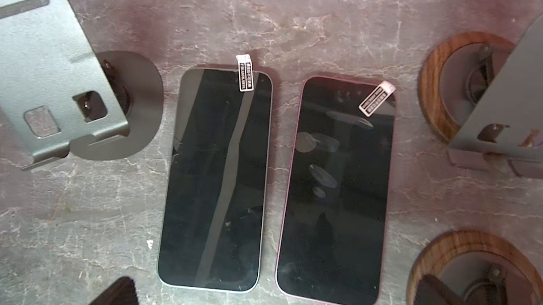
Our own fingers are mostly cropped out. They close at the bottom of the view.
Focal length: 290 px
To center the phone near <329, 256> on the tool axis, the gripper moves 1.6 in right and 2.9 in down.
